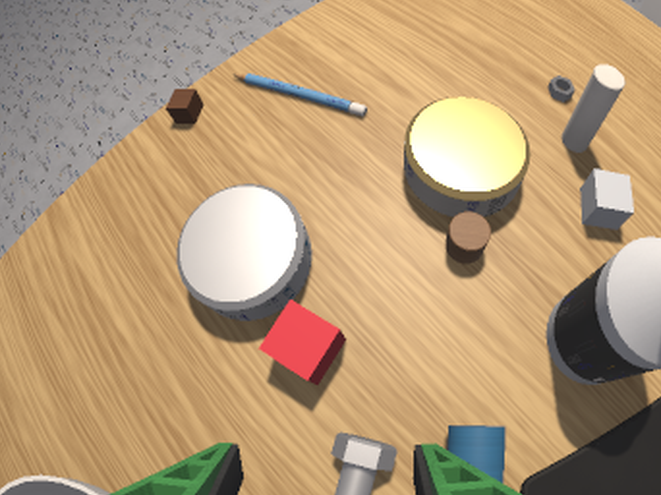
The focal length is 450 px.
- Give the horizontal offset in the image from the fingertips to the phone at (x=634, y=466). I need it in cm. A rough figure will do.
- right 18 centimeters
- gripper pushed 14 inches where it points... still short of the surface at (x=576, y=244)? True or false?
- false
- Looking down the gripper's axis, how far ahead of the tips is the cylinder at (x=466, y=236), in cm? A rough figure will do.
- 17 centimeters
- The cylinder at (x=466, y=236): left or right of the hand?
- right
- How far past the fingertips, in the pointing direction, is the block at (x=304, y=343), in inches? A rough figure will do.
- 5 inches
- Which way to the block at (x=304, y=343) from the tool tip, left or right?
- left
